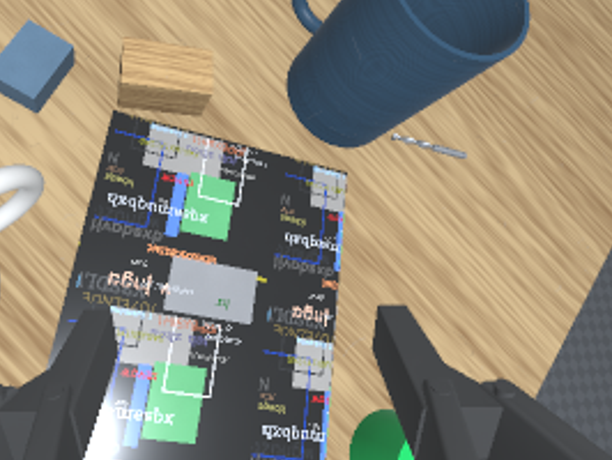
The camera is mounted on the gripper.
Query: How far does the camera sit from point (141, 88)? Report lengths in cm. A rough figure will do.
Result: Point (141, 88) sits about 23 centimetres away.
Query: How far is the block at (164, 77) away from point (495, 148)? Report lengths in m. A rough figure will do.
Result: Approximately 0.26 metres.
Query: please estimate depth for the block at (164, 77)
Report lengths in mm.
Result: Somewhere near 237 millimetres.
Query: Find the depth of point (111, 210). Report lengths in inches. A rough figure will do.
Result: 9 inches.
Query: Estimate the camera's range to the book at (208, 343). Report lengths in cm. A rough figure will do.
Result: Close to 23 centimetres.
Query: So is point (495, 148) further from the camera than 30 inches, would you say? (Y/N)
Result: N
